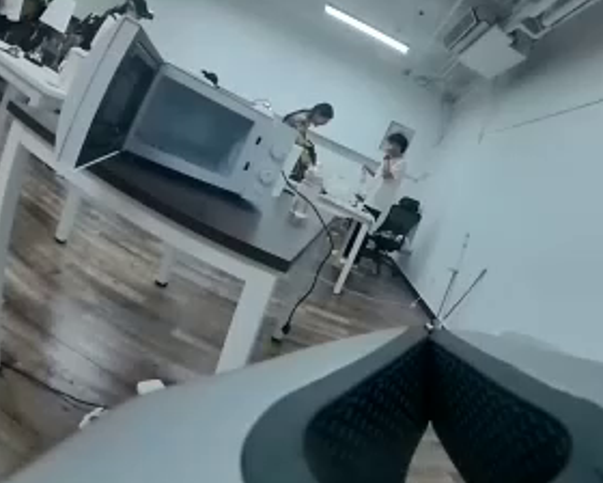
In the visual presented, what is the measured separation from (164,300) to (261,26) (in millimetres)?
4424

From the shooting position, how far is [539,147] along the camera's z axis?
79.37 inches

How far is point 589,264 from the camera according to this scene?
1310mm

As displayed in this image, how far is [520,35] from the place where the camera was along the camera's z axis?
7.202 ft

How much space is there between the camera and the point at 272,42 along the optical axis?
4.565m

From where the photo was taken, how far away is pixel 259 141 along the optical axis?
3.079 feet

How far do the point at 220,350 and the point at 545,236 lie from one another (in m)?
2.003

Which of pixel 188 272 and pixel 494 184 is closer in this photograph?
pixel 188 272

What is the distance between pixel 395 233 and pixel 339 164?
1.359m

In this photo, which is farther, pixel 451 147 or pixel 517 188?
pixel 451 147

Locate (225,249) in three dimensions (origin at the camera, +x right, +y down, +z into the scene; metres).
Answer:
(-0.141, 0.015, 0.646)

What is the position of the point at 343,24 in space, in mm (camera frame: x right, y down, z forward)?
(422, -3211, 4245)

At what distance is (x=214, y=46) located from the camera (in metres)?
4.599

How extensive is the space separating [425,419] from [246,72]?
527.5 cm

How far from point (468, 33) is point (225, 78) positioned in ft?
11.645

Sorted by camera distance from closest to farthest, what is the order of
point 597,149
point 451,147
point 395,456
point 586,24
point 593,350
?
1. point 395,456
2. point 593,350
3. point 597,149
4. point 586,24
5. point 451,147

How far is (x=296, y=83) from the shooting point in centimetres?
465.4

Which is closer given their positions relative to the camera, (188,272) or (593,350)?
(593,350)

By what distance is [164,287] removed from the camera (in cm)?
194.6

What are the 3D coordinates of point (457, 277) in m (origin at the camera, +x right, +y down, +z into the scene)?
(1.399, 0.382, 2.814)

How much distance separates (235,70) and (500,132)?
3.891m

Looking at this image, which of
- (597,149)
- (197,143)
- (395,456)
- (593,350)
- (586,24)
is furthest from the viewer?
(586,24)

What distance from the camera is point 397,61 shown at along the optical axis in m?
4.428
